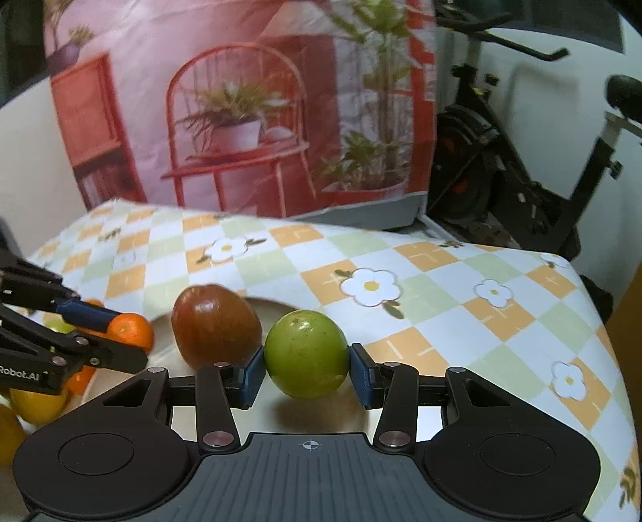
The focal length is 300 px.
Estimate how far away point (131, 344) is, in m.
0.163
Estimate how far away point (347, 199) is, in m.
1.044
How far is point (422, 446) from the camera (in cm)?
5.4
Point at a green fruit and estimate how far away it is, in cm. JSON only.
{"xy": [306, 348], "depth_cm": 12.0}
